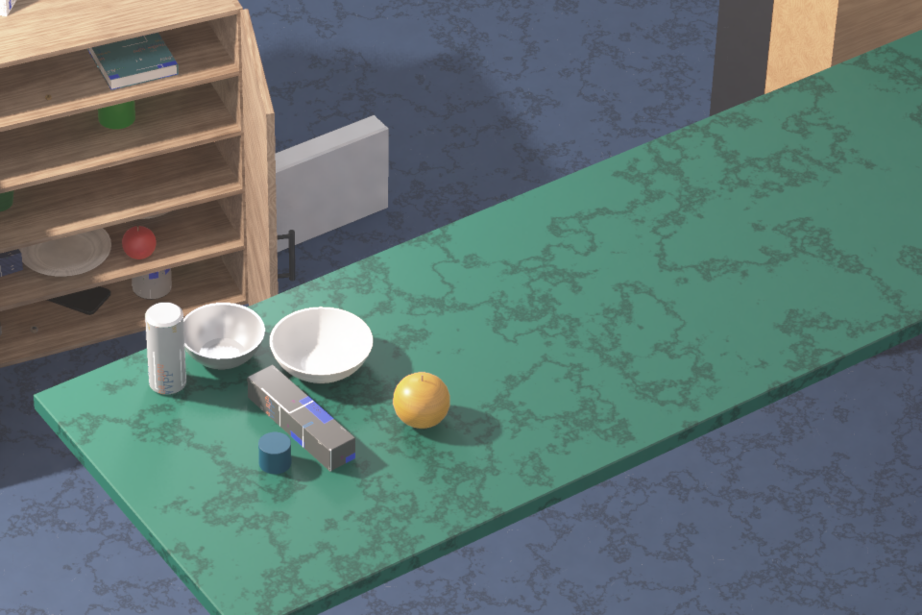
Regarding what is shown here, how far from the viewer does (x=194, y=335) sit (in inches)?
185.73

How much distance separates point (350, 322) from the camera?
4720 mm

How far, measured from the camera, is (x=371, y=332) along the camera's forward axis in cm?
468.6

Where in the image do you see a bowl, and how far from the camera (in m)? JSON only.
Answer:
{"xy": [321, 344], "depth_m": 4.729}

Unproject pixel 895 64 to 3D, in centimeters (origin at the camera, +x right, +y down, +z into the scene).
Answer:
(70.4, -39.3, 529.1)

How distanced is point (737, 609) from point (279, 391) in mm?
1263

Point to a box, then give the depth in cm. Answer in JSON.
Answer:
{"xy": [302, 418], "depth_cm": 455.6}

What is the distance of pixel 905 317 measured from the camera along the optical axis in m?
4.81

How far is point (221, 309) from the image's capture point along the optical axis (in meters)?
4.73

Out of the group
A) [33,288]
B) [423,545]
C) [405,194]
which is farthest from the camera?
[405,194]

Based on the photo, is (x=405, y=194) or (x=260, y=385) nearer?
(x=260, y=385)

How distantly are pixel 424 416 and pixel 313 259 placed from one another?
5.617 feet

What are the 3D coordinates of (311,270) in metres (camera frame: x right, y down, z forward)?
(-0.284, -0.070, 6.216)

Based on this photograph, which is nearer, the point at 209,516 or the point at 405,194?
the point at 209,516

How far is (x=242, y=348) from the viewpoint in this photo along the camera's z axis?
4.72m

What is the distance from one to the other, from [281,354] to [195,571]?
433mm

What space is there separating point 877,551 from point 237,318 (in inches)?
57.57

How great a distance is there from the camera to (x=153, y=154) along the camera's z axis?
582.2 centimetres

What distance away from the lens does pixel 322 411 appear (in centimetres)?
456.8
